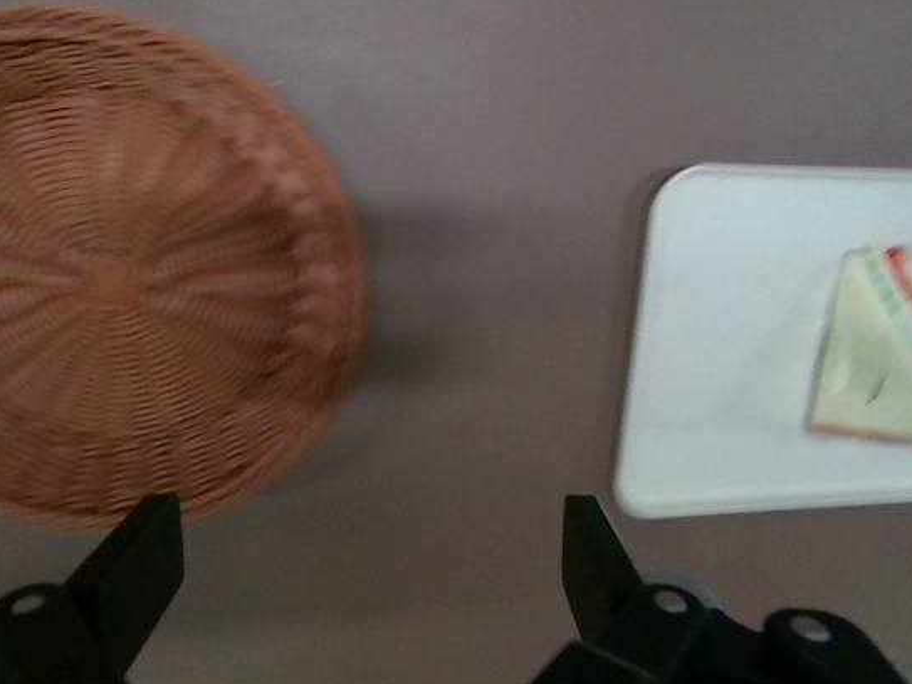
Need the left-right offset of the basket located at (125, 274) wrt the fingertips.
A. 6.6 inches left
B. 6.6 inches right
A.
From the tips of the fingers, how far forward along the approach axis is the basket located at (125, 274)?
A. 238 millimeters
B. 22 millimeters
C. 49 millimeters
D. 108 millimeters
A.
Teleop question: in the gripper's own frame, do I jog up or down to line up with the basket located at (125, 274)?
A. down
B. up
B.
